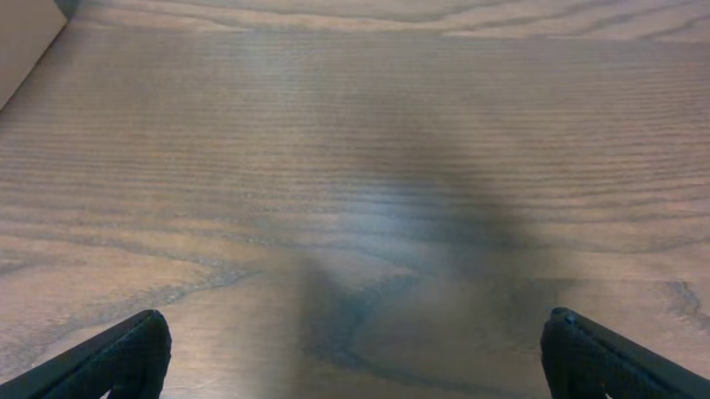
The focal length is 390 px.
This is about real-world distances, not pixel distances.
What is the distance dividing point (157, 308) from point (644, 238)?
25.1cm

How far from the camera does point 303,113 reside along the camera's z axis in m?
0.241

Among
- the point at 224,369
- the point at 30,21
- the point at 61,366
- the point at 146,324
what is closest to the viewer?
the point at 61,366

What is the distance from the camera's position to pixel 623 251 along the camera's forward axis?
0.655ft

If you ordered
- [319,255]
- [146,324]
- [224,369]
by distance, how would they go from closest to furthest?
[146,324] < [224,369] < [319,255]

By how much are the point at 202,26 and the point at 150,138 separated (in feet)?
0.336

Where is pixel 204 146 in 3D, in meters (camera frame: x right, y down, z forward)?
(-0.089, -0.031, 0.228)

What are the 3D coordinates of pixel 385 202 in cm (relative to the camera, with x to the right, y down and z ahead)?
(1.7, 0.2, 21.1)

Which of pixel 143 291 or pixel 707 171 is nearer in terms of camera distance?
pixel 143 291

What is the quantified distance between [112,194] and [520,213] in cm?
22.5

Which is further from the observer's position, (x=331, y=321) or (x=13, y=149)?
(x=13, y=149)

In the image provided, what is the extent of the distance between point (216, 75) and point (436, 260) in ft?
0.609

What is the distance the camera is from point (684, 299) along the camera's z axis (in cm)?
18.8

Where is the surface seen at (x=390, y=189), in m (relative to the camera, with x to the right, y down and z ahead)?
(0.020, -0.006, 0.215)

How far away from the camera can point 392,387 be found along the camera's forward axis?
16.8 centimetres

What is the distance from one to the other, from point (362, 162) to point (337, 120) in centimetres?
3.4

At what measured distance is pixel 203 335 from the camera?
0.177 meters

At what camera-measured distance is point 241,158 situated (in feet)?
0.735

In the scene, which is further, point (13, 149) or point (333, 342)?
point (13, 149)

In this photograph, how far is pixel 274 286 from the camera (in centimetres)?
18.8

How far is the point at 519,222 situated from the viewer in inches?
8.14

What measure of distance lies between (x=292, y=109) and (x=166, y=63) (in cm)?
9.8

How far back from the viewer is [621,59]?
268 mm
